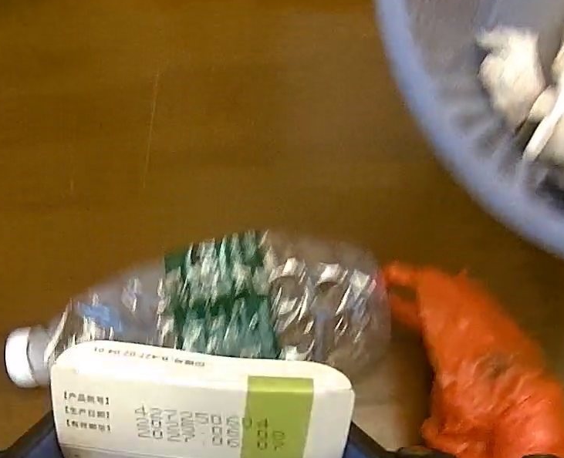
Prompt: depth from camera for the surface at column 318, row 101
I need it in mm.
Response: Approx. 450 millimetres.

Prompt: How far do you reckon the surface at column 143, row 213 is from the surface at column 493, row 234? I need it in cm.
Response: Approx. 24.8 centimetres.

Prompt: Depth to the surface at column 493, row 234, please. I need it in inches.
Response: Approx. 15.1 inches.

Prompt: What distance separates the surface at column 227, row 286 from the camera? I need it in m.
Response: Approx. 0.326 metres.

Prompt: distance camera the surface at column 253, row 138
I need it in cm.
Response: Approx. 43.4 centimetres.

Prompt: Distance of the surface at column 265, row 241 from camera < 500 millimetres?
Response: Yep.

